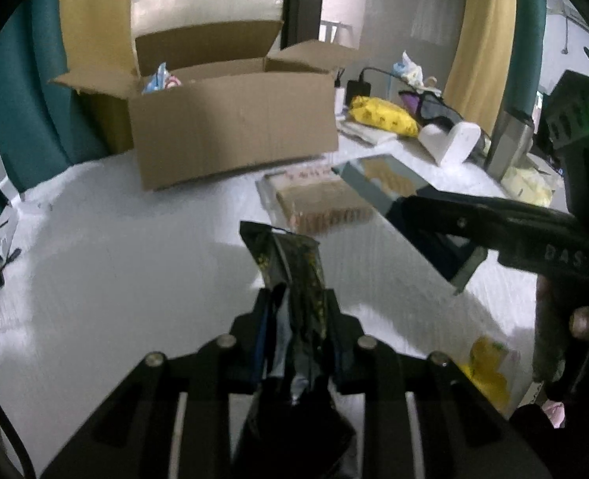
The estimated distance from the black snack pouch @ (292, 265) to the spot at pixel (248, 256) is 11.2 cm.
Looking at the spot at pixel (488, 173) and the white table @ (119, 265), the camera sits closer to the white table @ (119, 265).
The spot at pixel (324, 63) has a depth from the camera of 30.3 cm.
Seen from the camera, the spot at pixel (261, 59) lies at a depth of 40.2 cm.
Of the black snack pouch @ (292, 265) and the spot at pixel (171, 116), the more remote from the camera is the spot at pixel (171, 116).
